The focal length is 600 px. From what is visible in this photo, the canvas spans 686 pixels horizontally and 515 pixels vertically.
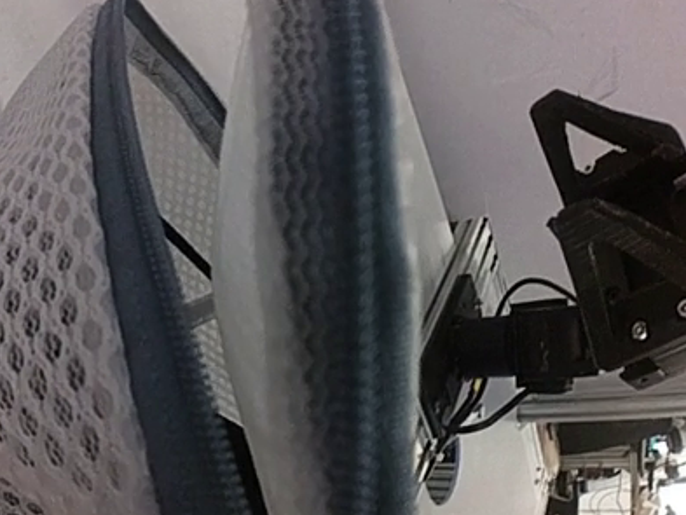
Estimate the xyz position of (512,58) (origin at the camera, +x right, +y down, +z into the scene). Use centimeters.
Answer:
(18.1, -21.4, 60.1)

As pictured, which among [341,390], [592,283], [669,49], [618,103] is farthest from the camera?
[618,103]

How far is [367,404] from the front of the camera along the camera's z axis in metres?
0.057

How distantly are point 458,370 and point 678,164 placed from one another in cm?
36.9

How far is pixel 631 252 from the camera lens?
0.617ft

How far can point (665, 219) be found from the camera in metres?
0.239

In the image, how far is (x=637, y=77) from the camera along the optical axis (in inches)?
22.19

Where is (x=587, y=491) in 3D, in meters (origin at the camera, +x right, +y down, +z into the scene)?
(1.440, 1.368, 3.128)

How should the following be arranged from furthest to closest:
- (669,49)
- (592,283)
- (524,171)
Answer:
(524,171)
(669,49)
(592,283)

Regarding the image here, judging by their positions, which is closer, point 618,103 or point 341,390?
point 341,390

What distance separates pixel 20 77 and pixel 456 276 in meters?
0.503

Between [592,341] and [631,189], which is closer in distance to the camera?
[592,341]

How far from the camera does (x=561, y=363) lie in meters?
0.504

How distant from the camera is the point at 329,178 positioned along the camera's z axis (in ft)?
0.188

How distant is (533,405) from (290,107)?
838 mm

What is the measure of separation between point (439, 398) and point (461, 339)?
0.067m

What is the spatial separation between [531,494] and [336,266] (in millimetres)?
983

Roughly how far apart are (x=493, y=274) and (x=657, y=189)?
1.652ft

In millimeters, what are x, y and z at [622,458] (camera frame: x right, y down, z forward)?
(1420, 1012, 2688)

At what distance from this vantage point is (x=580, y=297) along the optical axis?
0.206 m

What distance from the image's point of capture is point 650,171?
246 mm

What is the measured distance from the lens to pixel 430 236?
63.9 centimetres

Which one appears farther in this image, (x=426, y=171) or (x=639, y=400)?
(x=639, y=400)
